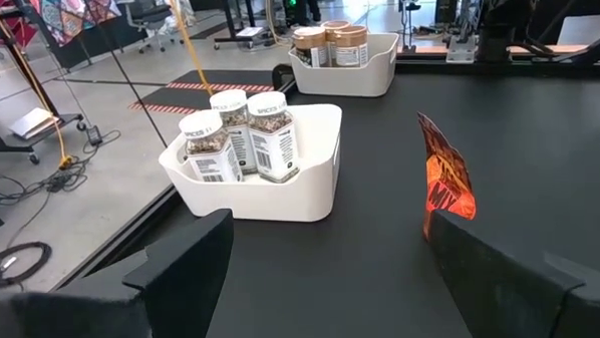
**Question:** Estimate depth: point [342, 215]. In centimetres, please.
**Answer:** 36.6

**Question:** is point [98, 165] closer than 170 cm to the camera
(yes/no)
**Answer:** No.

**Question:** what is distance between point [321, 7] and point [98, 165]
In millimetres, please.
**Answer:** 3960

